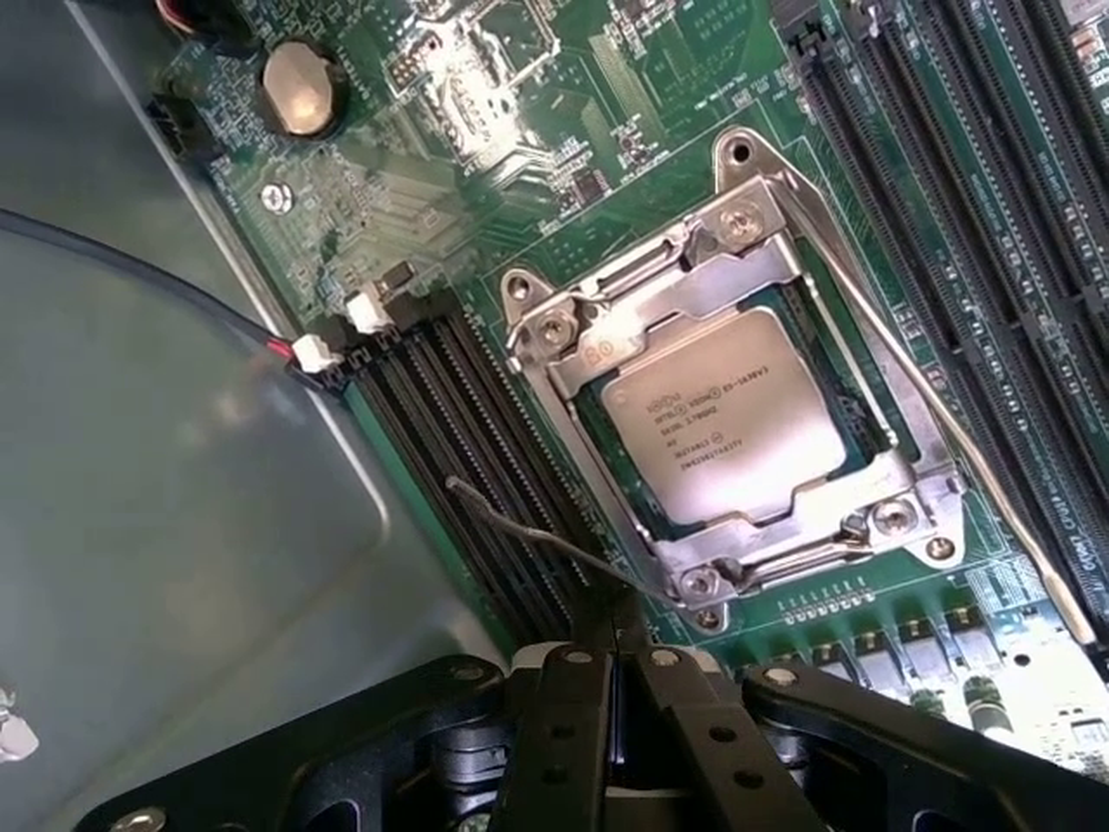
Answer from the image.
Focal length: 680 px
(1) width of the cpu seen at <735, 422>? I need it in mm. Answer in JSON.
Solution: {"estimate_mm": 43}
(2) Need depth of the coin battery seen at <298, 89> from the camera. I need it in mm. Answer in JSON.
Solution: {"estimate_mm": 160}
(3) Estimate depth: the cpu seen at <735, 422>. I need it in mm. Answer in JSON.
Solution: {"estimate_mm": 147}
